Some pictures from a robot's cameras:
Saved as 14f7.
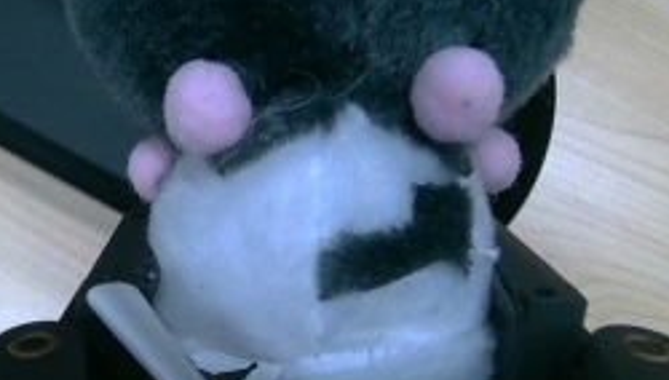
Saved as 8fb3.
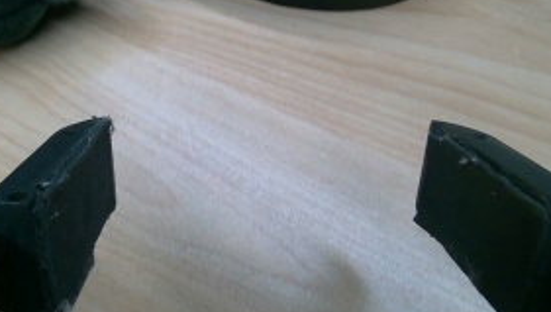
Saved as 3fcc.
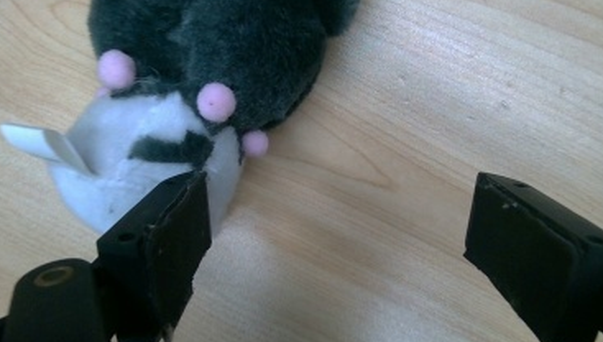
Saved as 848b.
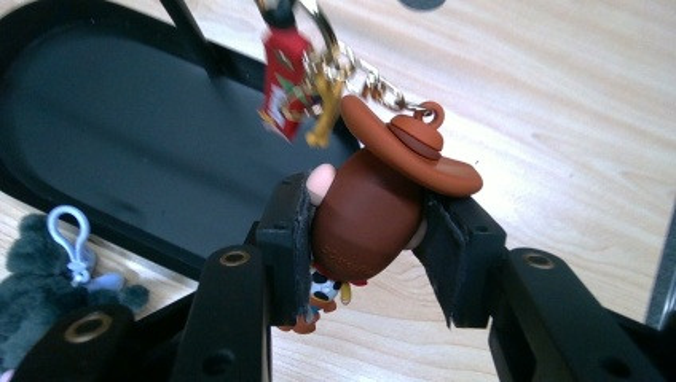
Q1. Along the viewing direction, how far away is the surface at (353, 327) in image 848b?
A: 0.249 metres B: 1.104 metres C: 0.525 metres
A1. A

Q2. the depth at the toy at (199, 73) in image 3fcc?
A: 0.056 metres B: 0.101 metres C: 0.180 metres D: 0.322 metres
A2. B

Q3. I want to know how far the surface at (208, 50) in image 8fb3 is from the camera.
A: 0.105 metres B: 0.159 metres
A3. B

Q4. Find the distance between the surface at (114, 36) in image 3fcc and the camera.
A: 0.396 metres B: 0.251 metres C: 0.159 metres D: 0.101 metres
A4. D

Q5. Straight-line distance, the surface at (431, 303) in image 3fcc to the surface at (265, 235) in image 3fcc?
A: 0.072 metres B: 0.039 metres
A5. A

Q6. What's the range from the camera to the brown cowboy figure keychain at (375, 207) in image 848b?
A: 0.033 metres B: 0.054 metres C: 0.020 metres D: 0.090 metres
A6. D

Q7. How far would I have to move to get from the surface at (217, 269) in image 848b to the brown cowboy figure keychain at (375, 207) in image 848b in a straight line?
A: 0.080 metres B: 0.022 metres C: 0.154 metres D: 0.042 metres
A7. D

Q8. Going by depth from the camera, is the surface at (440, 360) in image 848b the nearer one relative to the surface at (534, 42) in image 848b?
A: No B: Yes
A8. B

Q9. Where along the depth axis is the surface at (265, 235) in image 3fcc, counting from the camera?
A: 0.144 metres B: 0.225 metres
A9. A

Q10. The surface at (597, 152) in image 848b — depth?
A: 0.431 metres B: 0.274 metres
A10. B

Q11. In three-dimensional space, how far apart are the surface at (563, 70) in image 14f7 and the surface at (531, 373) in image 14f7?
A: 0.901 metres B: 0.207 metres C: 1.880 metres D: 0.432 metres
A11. B

